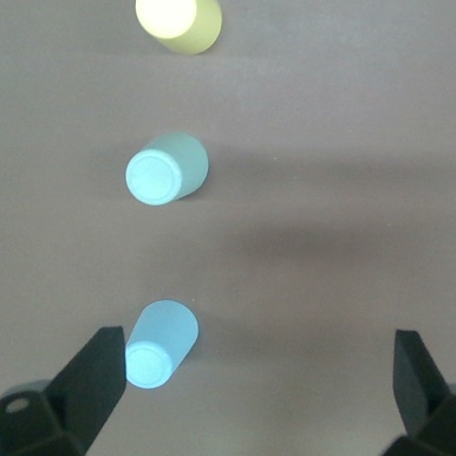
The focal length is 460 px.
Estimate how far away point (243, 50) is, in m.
0.506
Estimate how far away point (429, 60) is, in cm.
50.4
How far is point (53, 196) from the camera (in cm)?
54.1
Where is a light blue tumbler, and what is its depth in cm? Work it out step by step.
Pixel: (164, 334)
Opposite edges: (138, 386), (179, 304)
Apparent span = sqrt((179 - 138)^2 + (386 - 304)^2) = 92 px
Real span ≈ 10.2 cm
Depth = focal length * real span / apparent span = 460 * 10.2 / 92 = 51.0 cm
